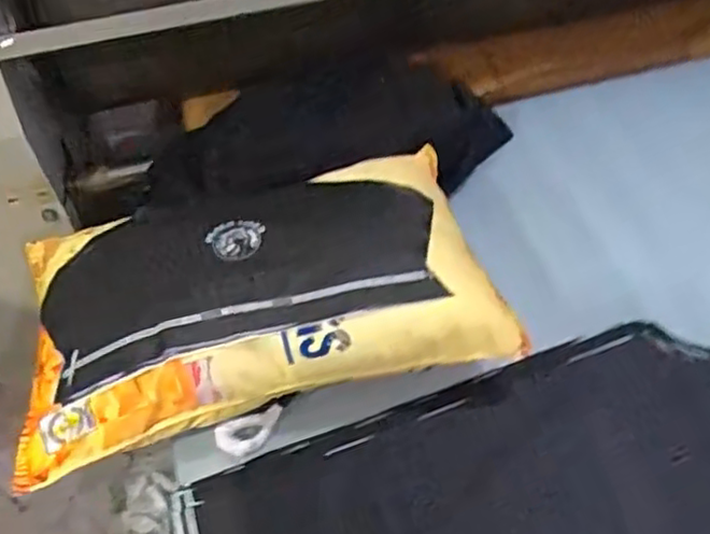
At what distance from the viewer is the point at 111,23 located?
88.0cm

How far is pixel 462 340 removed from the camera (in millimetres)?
689

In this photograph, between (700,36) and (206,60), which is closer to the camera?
(206,60)

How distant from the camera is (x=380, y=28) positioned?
3.329 feet

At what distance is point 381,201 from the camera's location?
76.5 centimetres

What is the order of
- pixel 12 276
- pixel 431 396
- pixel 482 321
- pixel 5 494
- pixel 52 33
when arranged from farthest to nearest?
pixel 5 494 > pixel 12 276 > pixel 52 33 > pixel 431 396 > pixel 482 321

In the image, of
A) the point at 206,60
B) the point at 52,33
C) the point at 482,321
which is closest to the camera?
the point at 482,321

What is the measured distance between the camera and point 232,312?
67.6 cm

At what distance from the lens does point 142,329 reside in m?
0.665

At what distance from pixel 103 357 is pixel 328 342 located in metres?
0.215

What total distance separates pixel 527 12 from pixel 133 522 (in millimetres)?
1142

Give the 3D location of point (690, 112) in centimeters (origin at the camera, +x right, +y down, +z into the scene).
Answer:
(51.5, -23.7, 107.7)

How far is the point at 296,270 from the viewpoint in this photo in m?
0.706

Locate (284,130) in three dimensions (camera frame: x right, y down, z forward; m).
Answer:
(-0.119, -0.231, 1.189)

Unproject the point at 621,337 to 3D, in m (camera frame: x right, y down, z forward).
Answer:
(0.300, 0.079, 0.790)

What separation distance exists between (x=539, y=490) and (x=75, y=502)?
3.529 ft

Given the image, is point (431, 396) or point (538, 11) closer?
point (431, 396)

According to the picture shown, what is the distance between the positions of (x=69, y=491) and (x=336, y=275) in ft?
3.405

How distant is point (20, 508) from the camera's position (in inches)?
55.77

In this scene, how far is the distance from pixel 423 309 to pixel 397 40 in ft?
1.757

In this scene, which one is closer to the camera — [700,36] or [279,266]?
[279,266]

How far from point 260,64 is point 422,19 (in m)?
0.246

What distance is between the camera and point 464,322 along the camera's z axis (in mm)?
683
